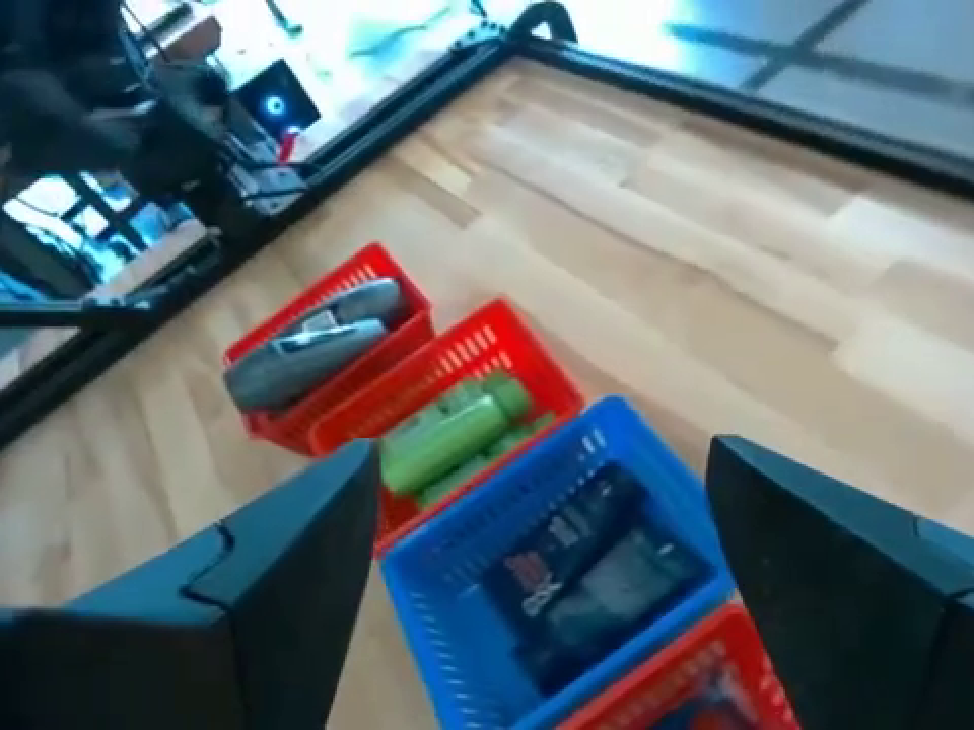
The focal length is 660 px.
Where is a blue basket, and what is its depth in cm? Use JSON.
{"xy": [461, 637], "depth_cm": 35.5}
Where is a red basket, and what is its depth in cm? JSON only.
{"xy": [285, 426], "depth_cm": 43.7}
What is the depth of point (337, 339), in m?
0.442
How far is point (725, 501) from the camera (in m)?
0.101
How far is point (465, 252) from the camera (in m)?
0.567
